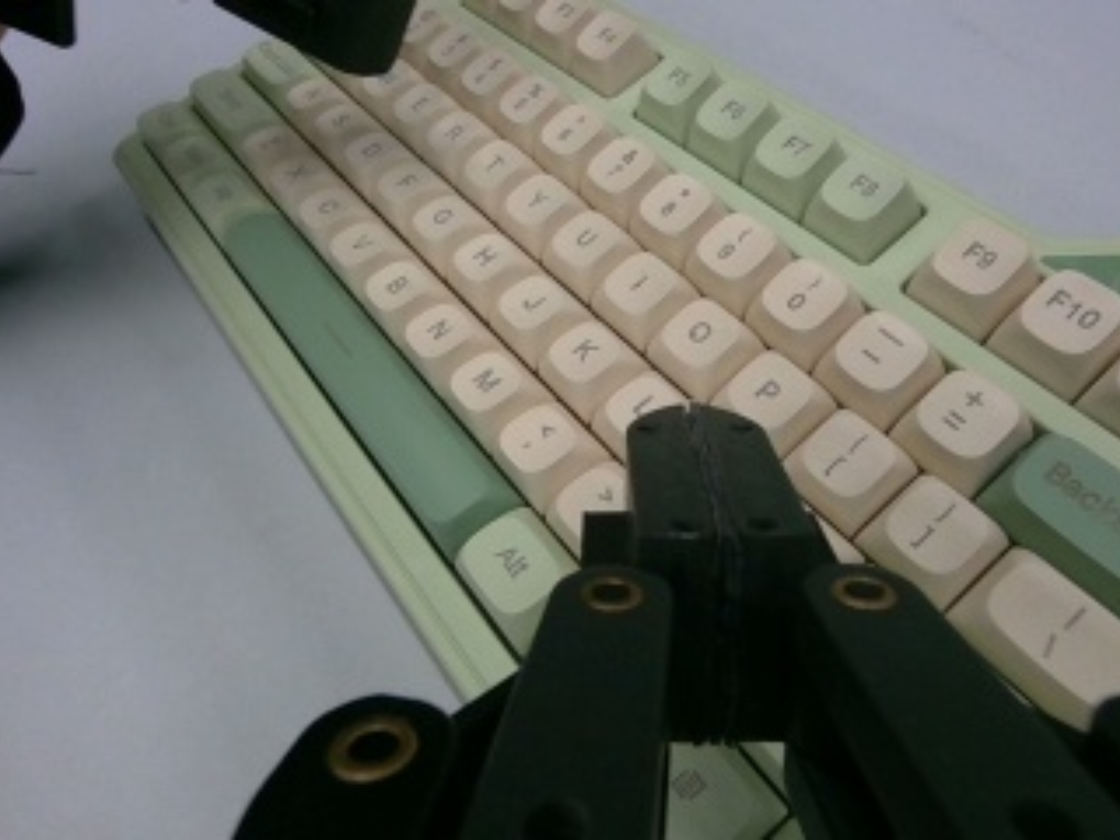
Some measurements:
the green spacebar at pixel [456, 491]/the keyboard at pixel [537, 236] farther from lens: The keyboard.
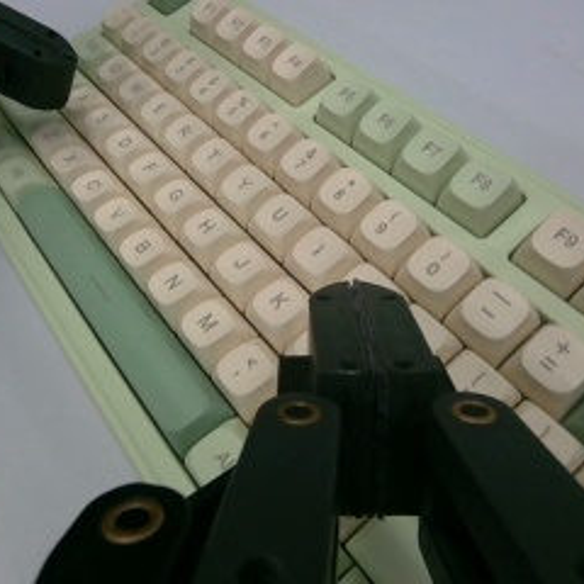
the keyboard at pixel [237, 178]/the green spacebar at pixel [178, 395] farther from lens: The keyboard.
